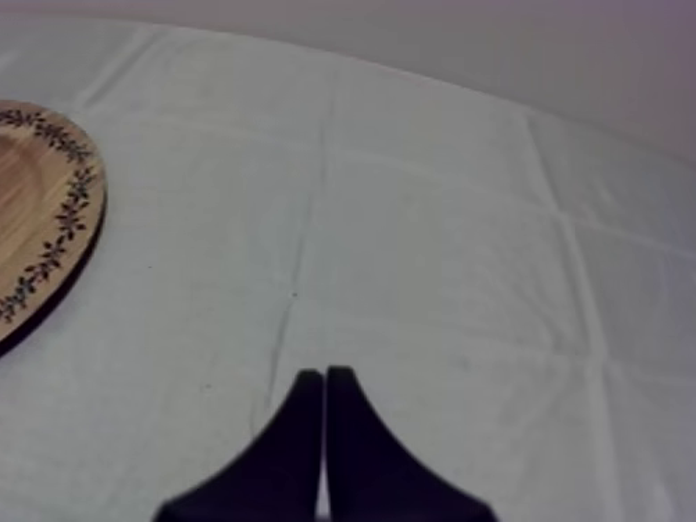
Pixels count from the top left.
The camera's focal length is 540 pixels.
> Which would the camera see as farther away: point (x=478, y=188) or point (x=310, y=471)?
Point (x=478, y=188)
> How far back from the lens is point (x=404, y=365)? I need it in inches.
12.7 inches
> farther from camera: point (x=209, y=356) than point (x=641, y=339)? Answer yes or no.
No
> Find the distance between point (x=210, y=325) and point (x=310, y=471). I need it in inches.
9.4 inches
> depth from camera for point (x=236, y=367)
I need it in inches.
11.6 inches
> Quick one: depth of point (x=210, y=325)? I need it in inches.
12.2 inches
